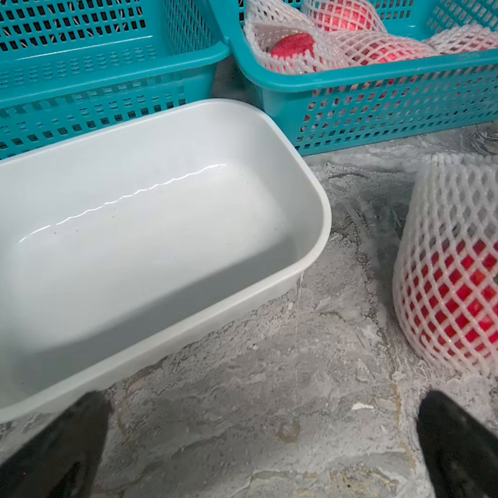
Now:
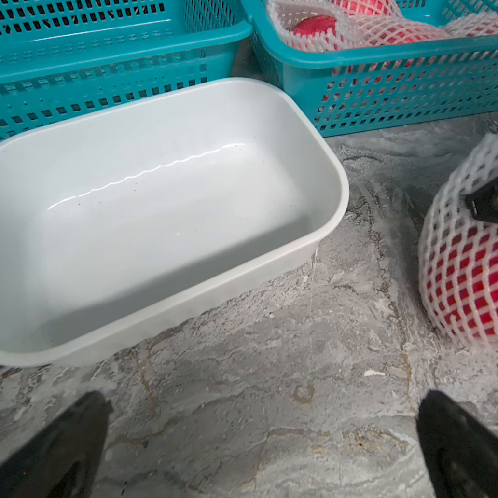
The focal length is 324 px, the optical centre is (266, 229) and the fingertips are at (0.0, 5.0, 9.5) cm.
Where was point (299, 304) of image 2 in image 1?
[284, 334]
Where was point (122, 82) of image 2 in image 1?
[97, 107]
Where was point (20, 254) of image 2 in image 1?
out of view
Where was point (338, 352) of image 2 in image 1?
[324, 385]
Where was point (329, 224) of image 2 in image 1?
[315, 247]
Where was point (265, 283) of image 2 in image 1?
[248, 313]
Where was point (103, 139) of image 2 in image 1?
[79, 164]
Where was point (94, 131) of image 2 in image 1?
[70, 157]
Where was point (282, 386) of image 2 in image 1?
[266, 424]
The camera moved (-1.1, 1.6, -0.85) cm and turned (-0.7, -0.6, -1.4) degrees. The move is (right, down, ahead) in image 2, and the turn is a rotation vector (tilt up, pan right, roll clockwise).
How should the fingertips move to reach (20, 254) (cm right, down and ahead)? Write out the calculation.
Same point in image 1: out of view, so can't triangulate
Estimated depth ~ 24.2 cm
Right of the camera ~ -18.3 cm
Down from the camera ~ 1.7 cm
Offset = (right, down, depth) - fingertips = (-18.3, 1.7, 24.2) - (0.0, 5.0, 9.5) = (-18.3, -3.3, 14.7) cm
Would closing now pinch that exact spot? no
